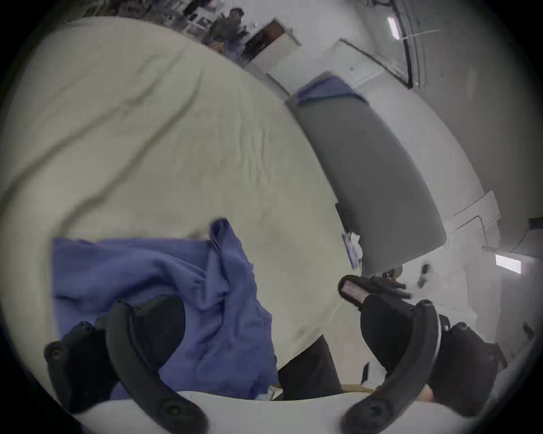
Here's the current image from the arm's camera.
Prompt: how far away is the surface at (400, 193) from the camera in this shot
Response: 0.62 m

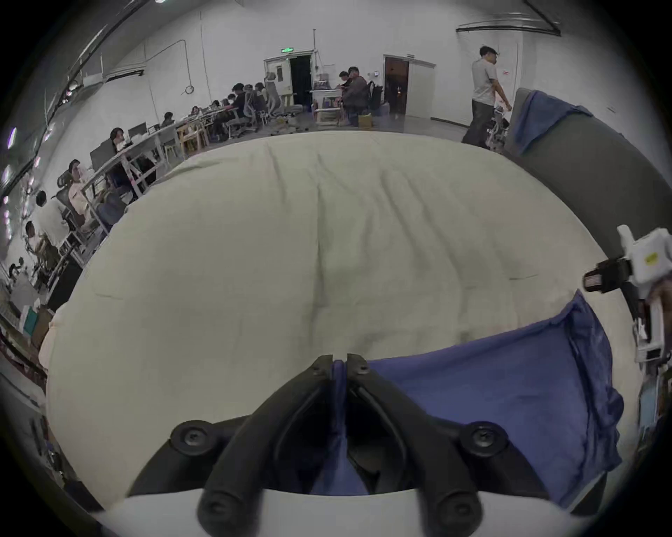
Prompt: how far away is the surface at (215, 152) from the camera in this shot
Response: 0.77 m

